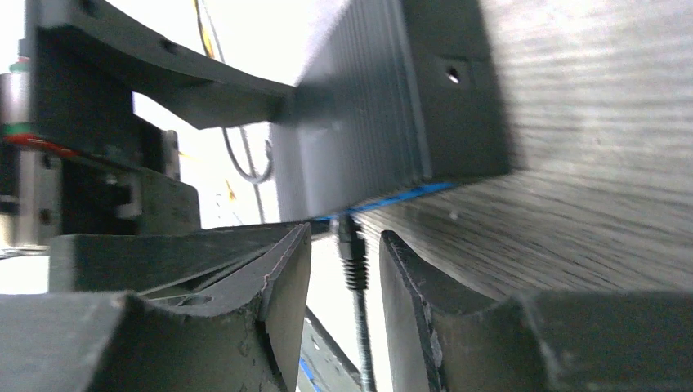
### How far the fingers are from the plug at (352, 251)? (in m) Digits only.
0.008

